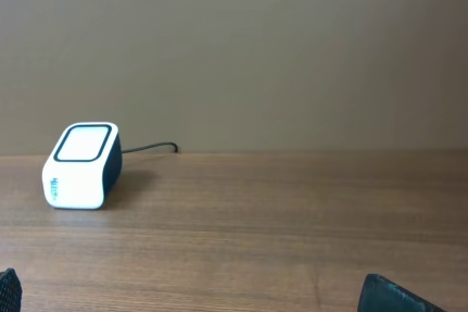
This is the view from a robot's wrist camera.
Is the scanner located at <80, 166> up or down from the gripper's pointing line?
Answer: Down
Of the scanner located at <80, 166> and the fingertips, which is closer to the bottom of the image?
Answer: The fingertips
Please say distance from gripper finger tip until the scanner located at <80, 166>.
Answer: About 16.1 inches
